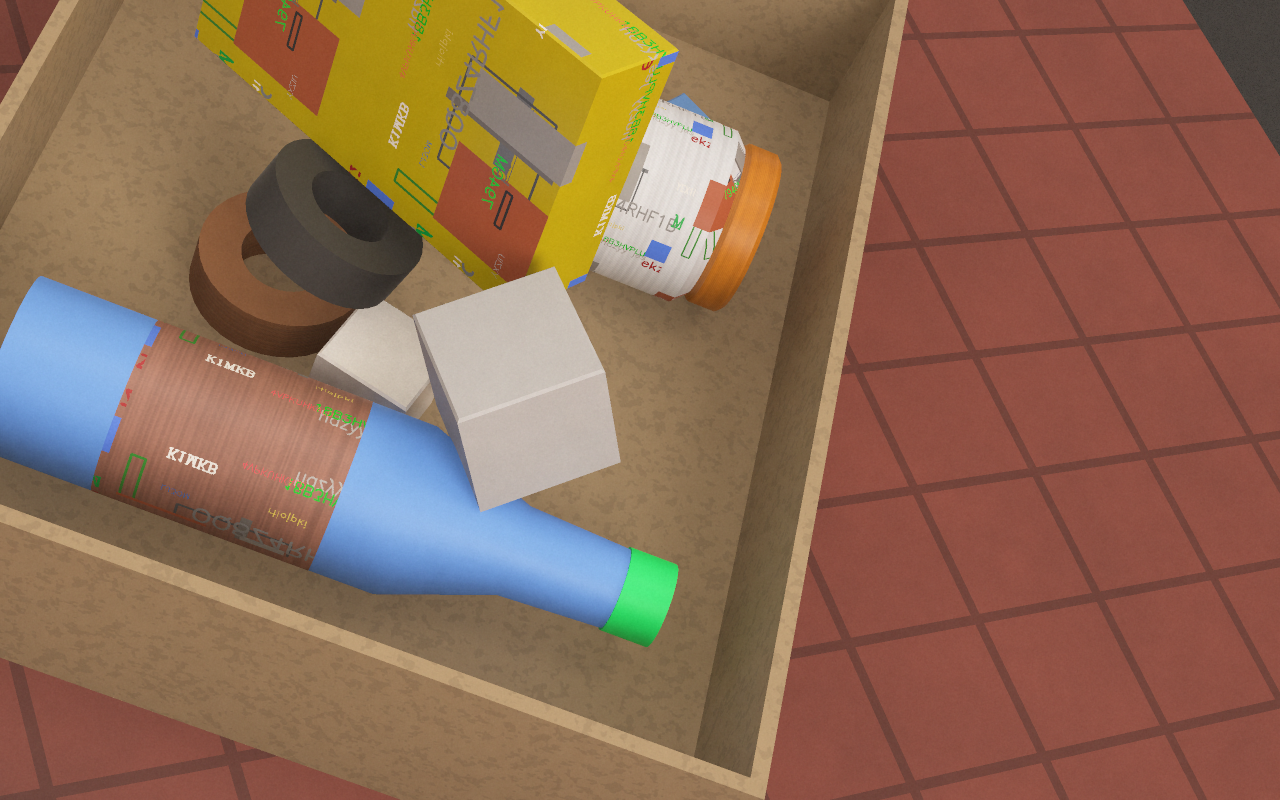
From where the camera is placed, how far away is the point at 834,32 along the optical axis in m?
0.960

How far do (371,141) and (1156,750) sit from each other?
369mm

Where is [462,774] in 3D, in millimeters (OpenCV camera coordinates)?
(-56, 118, 706)

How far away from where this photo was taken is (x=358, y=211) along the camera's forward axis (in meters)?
0.799

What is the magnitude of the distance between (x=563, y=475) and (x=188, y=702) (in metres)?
0.140

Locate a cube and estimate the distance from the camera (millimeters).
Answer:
(518, 388), 702 millimeters

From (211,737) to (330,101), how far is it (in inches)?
8.74

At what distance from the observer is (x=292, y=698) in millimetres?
691

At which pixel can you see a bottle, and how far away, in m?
[291,467], 0.716 m

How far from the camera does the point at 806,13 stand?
37.62 inches

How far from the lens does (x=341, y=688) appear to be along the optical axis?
0.681m

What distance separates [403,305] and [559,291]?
0.131m

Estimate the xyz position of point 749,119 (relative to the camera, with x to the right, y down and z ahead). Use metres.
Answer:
(0.047, -0.121, 0.965)

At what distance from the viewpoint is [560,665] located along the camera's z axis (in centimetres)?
77.2

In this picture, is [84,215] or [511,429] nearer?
[511,429]

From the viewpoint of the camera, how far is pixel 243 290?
0.795m

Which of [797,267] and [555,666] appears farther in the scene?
[797,267]

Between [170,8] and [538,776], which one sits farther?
[170,8]

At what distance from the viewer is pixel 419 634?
76.0 centimetres
